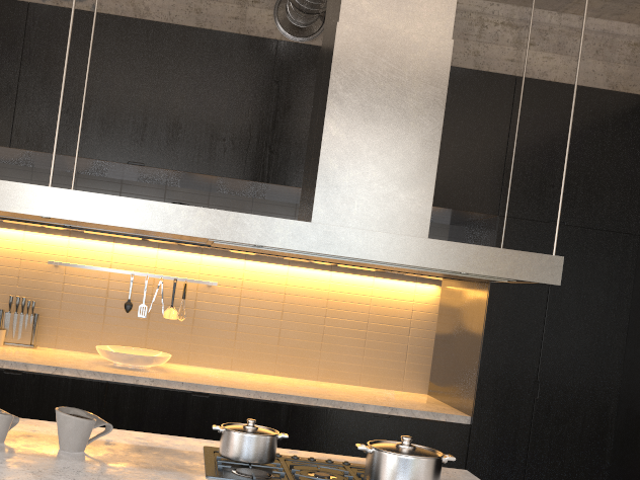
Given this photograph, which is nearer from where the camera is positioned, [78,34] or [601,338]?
[78,34]

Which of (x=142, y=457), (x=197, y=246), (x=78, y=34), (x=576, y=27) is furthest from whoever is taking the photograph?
(x=576, y=27)

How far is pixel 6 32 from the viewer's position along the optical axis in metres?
5.11

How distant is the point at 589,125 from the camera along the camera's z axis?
18.4 feet

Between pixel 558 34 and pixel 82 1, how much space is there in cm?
339

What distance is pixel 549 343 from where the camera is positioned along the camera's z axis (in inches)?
217

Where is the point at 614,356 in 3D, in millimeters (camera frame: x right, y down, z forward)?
(1781, 714, 5570)

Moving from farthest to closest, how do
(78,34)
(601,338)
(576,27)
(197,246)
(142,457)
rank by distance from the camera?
(576,27) > (197,246) > (601,338) > (78,34) > (142,457)

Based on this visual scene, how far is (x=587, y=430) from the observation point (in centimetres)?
553

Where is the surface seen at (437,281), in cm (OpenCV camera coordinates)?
(84, 29, 647)

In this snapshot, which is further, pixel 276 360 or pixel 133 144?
pixel 276 360

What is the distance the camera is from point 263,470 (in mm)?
3038

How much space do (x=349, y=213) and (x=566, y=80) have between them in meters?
4.31

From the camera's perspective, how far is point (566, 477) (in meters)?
5.50

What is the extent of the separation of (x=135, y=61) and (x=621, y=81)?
3.59 m

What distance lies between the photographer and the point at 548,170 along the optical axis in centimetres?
555

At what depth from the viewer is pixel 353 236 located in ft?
9.13

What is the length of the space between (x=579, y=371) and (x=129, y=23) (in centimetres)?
339

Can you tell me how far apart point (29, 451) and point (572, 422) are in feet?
12.1

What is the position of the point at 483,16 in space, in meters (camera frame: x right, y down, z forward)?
(1.16, -1.59, 6.60)

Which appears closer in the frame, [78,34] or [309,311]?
[78,34]

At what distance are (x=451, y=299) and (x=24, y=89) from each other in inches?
122

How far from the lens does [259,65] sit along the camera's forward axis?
17.4 ft
